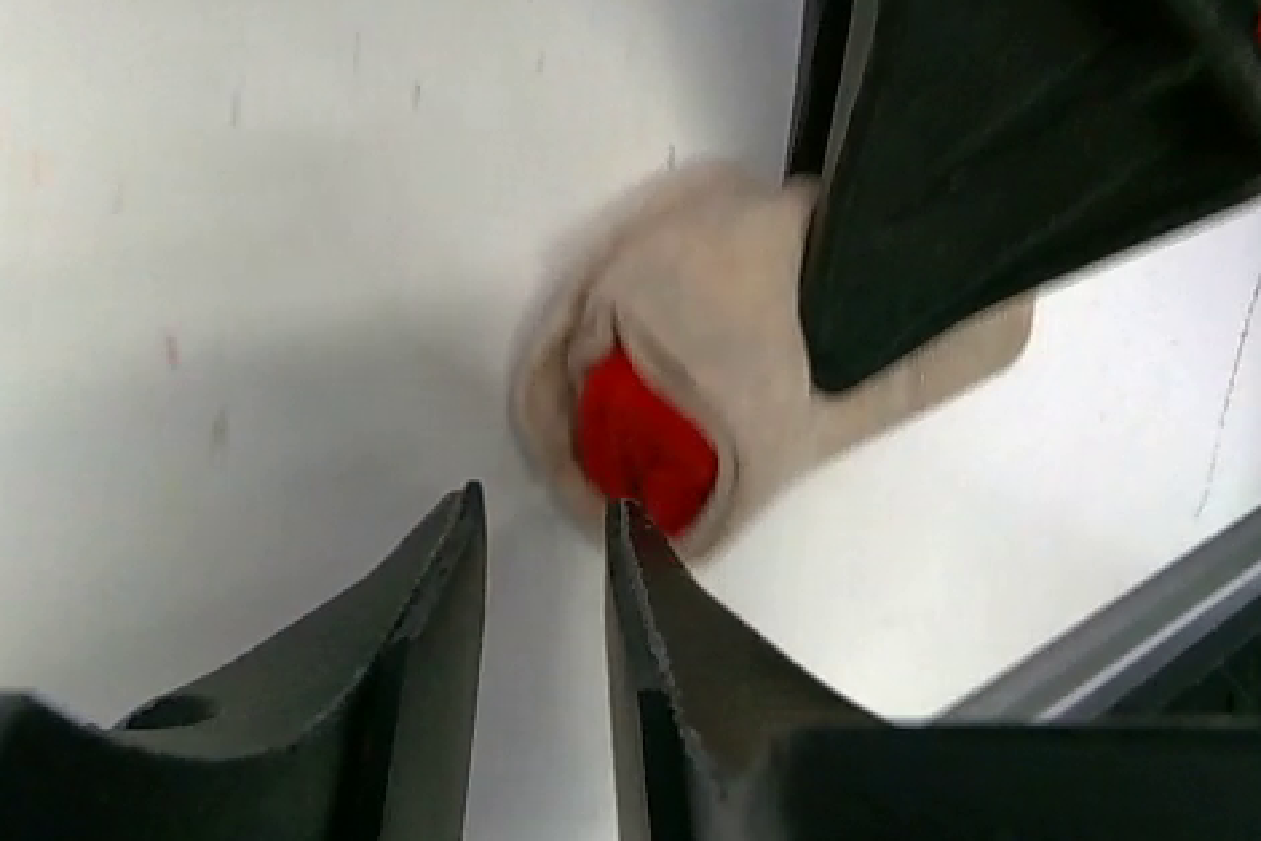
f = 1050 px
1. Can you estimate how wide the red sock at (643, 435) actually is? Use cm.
2.8 centimetres
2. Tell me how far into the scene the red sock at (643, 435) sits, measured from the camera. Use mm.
161 millimetres
